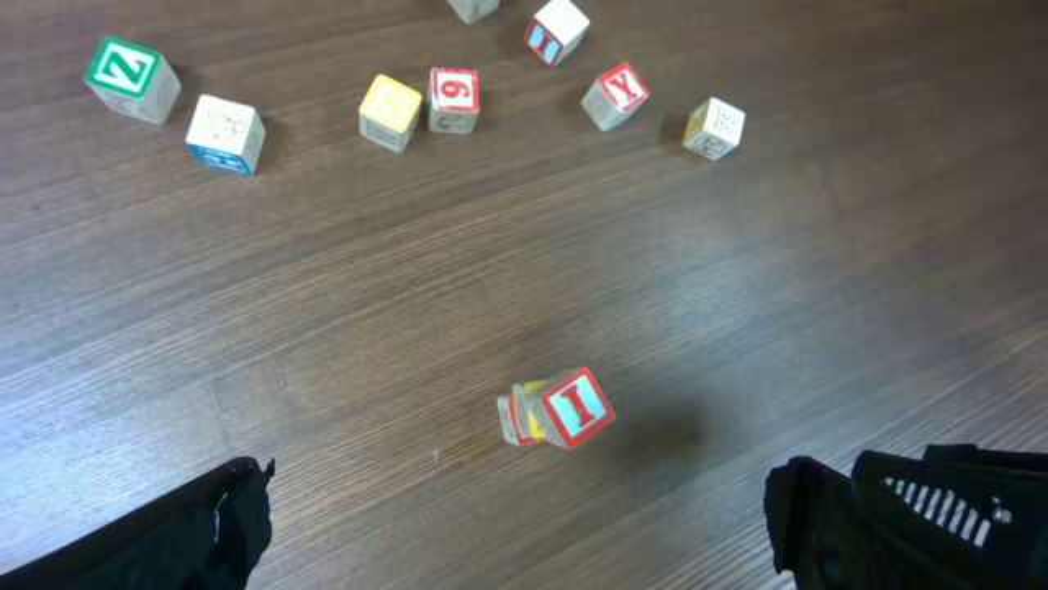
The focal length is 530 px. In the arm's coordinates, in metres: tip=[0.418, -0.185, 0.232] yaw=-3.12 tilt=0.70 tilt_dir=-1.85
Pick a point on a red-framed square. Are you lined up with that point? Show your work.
Red-framed square: pixel (434, 71)
Going straight down, the gripper lands at: (426, 427)
Error right in the picture: about -0.008 m
Error up in the picture: about 0.220 m
Picture right, in the arm's axes = (cos(yaw), sin(yaw)) = (cos(-3.12), sin(-3.12)) = (-1.000, -0.022)
Picture up, in the arm's axes = (-sin(yaw), cos(yaw)) = (0.022, -1.000)
Move = error right * picture right + error up * picture up = -0.008 * (-1.000, -0.022) + 0.220 * (0.022, -1.000) = (0.013, -0.220) m
Goal = tip + move = (0.418, -0.185) + (0.013, -0.220) = (0.431, -0.405) m
Length of the move = sqrt(0.013^2 + (-0.220)^2) = 0.220 m
Lined up (within 0.02 m)? 0.220 >= 0.02, so no
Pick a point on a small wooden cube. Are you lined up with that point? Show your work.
Small wooden cube: pixel (718, 120)
Going straight down, the gripper lands at: (426, 427)
Error right in the picture: about 0.199 m
Error up in the picture: about 0.220 m
Picture right, in the arm's axes = (cos(yaw), sin(yaw)) = (cos(-3.12), sin(-3.12)) = (-1.000, -0.022)
Picture up, in the arm's axes = (-sin(yaw), cos(yaw)) = (0.022, -1.000)
Move = error right * picture right + error up * picture up = 0.199 * (-1.000, -0.022) + 0.220 * (0.022, -1.000) = (-0.194, -0.224) m
Goal = tip + move = (0.418, -0.185) + (-0.194, -0.224) = (0.224, -0.409) m
Length of the move = sqrt((-0.194)^2 + (-0.224)^2) = 0.296 m
Lined up (within 0.02 m)? 0.296 >= 0.02, so no
